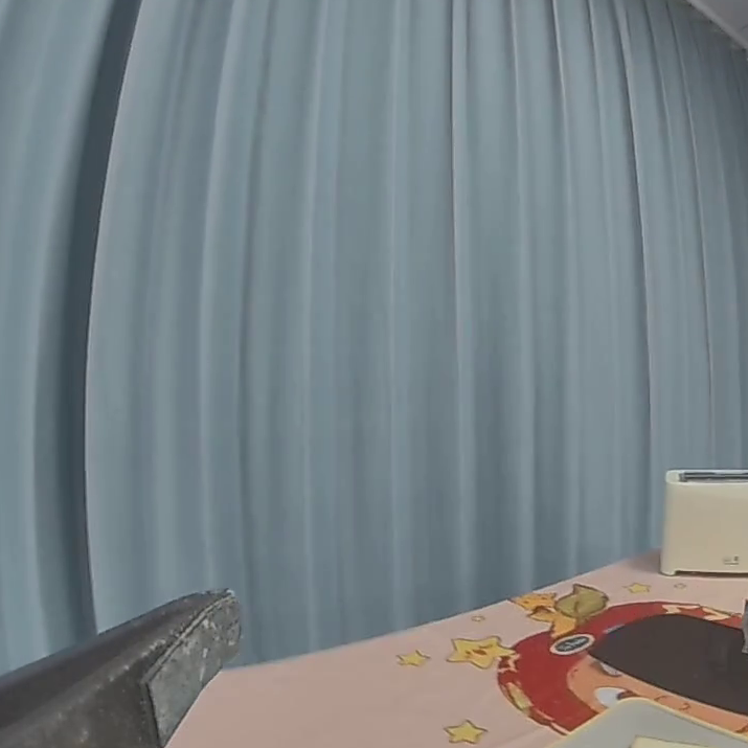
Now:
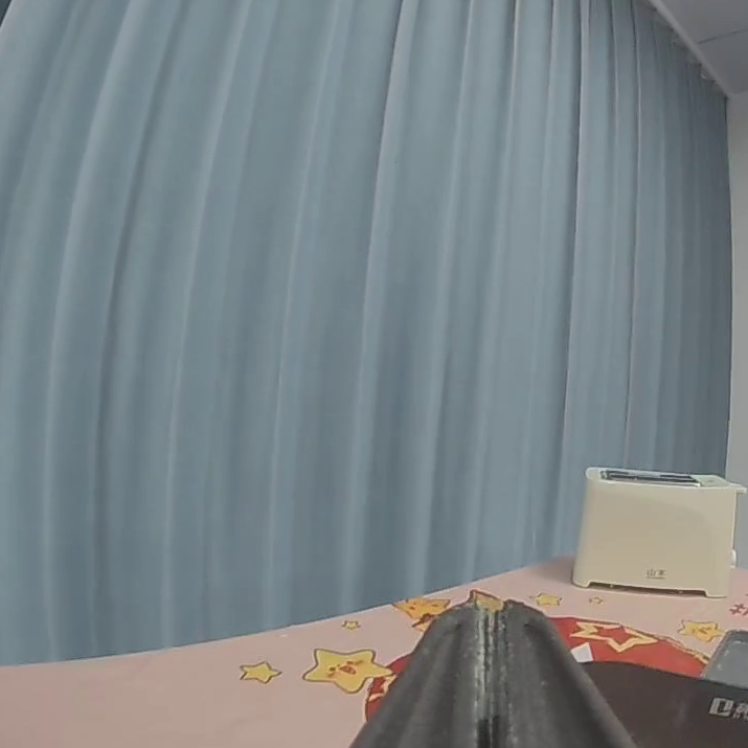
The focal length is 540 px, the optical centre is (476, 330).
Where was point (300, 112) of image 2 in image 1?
[378, 177]
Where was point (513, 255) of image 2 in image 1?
[584, 273]
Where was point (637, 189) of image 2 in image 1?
[696, 187]
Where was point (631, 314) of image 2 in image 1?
[704, 309]
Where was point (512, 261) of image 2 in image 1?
[584, 278]
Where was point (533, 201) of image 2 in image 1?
[597, 219]
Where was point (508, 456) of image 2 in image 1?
[599, 459]
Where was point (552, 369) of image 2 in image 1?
[633, 373]
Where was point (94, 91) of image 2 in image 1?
[200, 190]
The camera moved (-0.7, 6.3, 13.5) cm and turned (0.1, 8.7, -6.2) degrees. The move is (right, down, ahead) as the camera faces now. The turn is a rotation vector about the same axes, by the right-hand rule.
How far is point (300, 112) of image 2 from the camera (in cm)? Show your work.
In image 1: (378, 177)
Lens distortion: too large to triangulate
Estimated depth ≈ 103.5 cm
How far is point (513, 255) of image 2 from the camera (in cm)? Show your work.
In image 1: (584, 273)
Lens distortion: small
With the camera's turn undone = (584, 273) rotated by (-0.1, -8.7, 6.2) degrees = (506, 282)
Parallax in y = 282 - 255 = 27 px
Pixels from centre = 282 - 330 = -48 px
Depth = (focal length * move down - pixels from centre * move ahead) / parallax = (540 * 6.3 - (-48) * 13.5) / 27 = (3402 - (-648)) / 27 = 4050 / 27 = 150.0 cm
